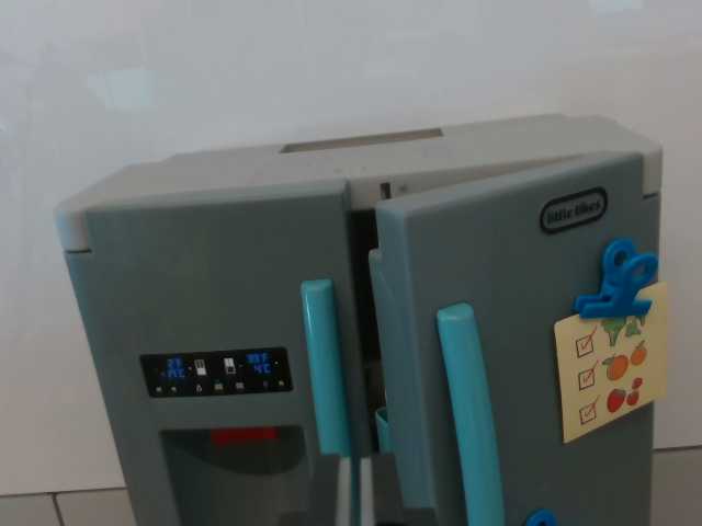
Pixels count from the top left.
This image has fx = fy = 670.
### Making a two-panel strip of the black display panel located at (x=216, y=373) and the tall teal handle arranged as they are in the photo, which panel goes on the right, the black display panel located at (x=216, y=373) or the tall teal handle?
The tall teal handle.

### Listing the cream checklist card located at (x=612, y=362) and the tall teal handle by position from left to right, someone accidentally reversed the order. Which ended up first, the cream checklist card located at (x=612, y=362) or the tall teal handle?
The cream checklist card.

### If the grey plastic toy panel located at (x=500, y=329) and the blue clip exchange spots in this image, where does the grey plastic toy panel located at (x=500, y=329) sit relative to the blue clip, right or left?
Right.

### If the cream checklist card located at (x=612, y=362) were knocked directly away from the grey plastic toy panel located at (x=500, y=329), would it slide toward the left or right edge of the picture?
Right.

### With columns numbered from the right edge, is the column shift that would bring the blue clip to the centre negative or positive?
Positive.

